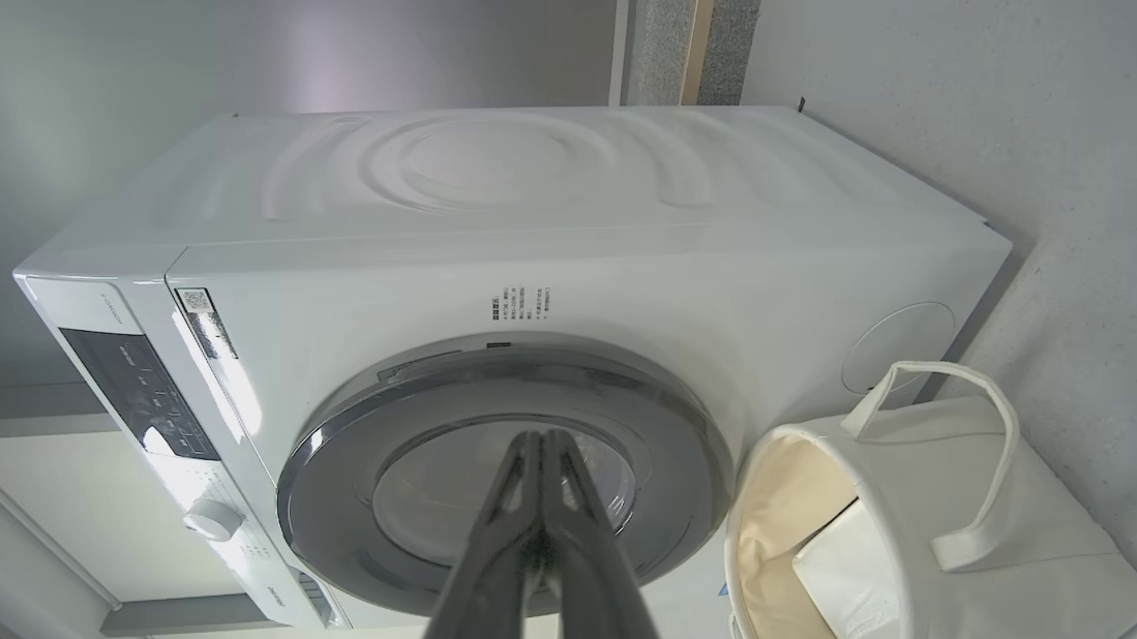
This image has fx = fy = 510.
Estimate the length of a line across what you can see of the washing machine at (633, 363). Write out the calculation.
Actual size ≈ 81.1 cm
Edge pixels: (84, 376), (942, 356)
Apparent size = sqrt((942 - 84)^2 + (376 - 356)^2) = 858 px
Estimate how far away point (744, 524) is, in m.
0.616
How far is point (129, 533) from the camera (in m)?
1.775
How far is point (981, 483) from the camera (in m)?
0.390
